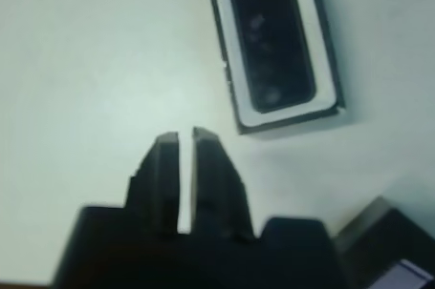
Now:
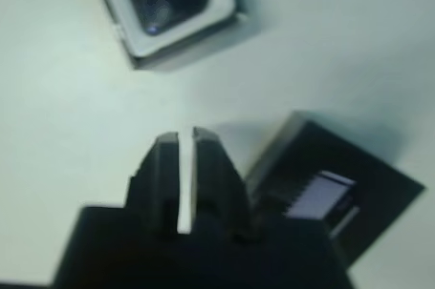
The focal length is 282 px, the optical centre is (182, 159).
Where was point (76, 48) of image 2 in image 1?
[191, 109]
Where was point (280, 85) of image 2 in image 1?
[367, 171]
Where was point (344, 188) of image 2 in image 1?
[422, 281]
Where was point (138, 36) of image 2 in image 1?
[247, 109]
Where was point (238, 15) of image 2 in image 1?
[337, 108]
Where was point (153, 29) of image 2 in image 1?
[262, 108]
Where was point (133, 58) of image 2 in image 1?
[240, 126]
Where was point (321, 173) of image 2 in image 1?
[402, 261]
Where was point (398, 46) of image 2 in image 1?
out of view
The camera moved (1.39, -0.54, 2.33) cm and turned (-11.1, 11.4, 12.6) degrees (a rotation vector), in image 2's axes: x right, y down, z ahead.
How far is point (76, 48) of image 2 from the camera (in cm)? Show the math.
Same point in image 1: (191, 109)
Lens distortion: small
Corrected for the turn = (191, 109) rotated by (11.1, -11.4, -12.6) degrees = (115, 54)
Parallax in x = 115 - 76 = 39 px
Pixels from centre = 115 - 182 = -67 px
Depth = (focal length * move right - pixels from centre * move ahead) / parallax = (282 * 1.39 - (-67) * 2.33) / 39 = (391.98 - (-156.11)) / 39 = 548.09 / 39 = 14.1 cm
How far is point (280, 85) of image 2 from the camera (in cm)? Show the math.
Same point in image 1: (367, 171)
Lens distortion: small
Corrected for the turn = (367, 171) rotated by (11.1, -11.4, -12.6) degrees = (291, 86)
Parallax in x = 291 - 280 = 11 px
Pixels from centre = 291 - 182 = 109 px
Depth = (focal length * move right - pixels from centre * move ahead) / parallax = (282 * 1.39 - 109 * 2.33) / 11 = (391.98 - 253.97) / 11 = 138.01 / 11 = 12.5 cm
